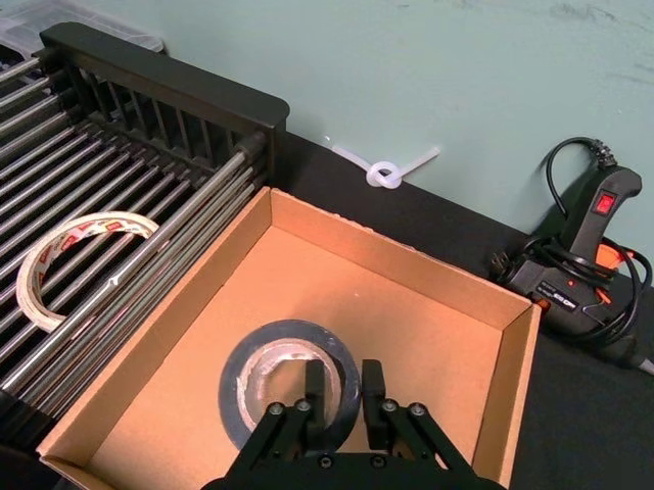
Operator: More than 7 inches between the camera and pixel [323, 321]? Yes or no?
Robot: yes
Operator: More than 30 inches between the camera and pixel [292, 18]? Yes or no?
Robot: no
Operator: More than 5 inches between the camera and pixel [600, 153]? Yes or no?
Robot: yes
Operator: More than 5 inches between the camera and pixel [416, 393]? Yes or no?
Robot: yes
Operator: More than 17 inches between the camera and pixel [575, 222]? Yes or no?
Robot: no
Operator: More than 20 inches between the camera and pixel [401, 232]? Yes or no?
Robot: no
